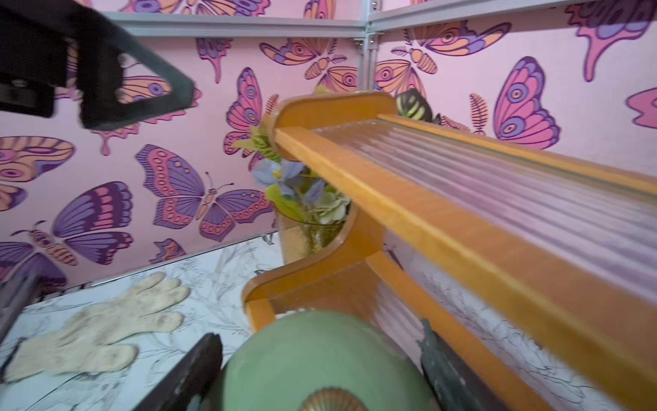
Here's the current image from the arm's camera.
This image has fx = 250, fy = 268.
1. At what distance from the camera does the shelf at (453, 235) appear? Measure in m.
0.070m
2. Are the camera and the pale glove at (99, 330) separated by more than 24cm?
yes
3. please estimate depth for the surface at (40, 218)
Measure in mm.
437mm
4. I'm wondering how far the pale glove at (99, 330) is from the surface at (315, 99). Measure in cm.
44.5cm
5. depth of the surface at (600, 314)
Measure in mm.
50mm
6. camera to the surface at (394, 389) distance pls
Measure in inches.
2.9in
